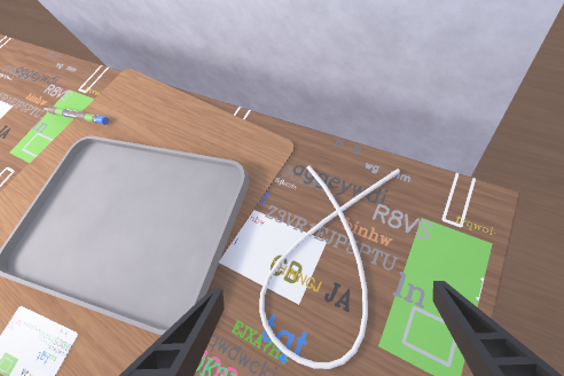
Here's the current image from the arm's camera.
How far must I translate sideways so my jaws align with the card? (Unit: cm) left 28.4
What's the straight-line gap from fingertip to the tray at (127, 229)? (Unit: cm) Digits only. 33.2
Specify the displacement of the fingertips to point (154, 305), resolved along the gripper's left-right, up-down and forward-back axes. (Unit: cm) left 16.5 / down 12.9 / forward 18.3
Report the distance the card lies ahead of the fingertips along the gripper's heading. (Unit: cm) Digits only. 17.8
Quick one: in the hand's frame, is the card up or down from the tool line, and how far? (Unit: cm) down 17.4
Which is closest to the pincers, point (302, 277) or point (165, 216)? point (302, 277)
